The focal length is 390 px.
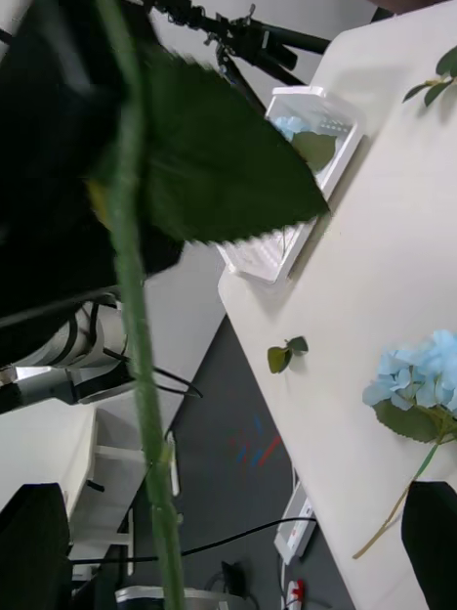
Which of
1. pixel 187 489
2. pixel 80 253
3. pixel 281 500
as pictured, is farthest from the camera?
pixel 187 489

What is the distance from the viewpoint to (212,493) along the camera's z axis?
7.863 feet

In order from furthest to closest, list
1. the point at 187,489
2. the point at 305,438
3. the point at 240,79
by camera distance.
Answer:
the point at 187,489 → the point at 240,79 → the point at 305,438

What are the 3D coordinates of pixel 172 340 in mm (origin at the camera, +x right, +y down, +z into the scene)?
(-426, 270, 2920)

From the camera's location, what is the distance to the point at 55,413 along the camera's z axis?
291.7 centimetres

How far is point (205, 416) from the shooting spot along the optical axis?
110.50 inches

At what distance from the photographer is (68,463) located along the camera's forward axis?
3195mm

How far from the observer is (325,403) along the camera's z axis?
599mm

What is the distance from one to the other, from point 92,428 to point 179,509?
87.4 centimetres

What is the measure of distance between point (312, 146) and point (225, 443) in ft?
6.838

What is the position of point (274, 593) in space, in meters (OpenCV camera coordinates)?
(0.199, 1.238, 1.631)

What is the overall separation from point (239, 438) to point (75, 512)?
2207 millimetres

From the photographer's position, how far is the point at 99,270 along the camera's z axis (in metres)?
0.112

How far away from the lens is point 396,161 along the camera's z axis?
0.602 meters

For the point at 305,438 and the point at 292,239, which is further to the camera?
the point at 292,239

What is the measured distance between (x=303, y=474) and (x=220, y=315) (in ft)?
7.751

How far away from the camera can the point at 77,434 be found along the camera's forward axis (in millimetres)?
3083

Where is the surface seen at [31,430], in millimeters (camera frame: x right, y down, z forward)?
(-1516, 967, 2926)

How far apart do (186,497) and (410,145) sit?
2.756 meters

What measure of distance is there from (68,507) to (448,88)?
322.0 centimetres

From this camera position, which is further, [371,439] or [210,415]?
[210,415]

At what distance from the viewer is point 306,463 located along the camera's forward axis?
1.969 feet

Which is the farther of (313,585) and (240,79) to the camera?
(313,585)
